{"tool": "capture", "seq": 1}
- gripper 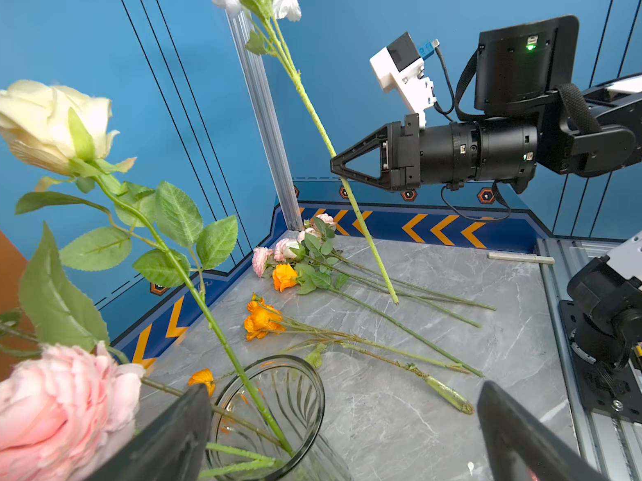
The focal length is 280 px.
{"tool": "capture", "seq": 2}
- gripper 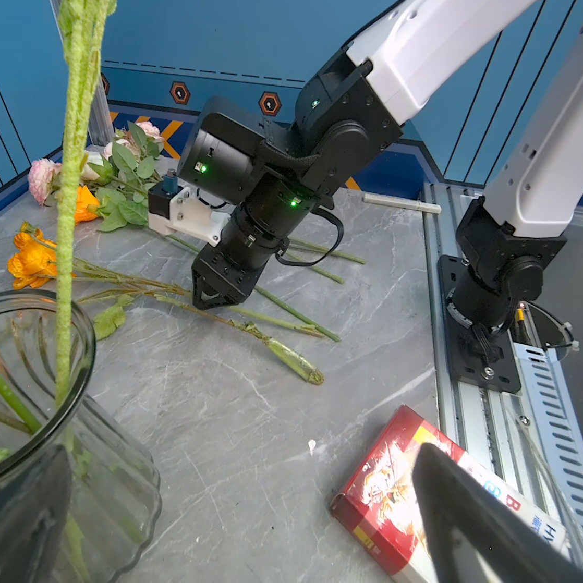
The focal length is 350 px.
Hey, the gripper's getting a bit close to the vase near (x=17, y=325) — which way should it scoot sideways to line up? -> left
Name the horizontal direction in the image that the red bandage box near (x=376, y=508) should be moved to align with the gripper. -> left
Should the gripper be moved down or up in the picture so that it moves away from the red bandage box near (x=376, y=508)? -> up
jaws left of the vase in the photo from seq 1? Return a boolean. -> false
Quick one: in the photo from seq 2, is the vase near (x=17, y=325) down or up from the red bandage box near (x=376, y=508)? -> up
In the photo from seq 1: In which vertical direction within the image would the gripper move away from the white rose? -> down
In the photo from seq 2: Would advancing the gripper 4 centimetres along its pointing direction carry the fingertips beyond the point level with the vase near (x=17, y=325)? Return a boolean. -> false
